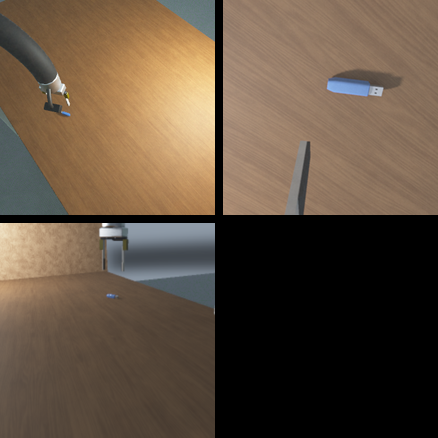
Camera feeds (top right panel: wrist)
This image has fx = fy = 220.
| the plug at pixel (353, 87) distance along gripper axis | 83 mm. |
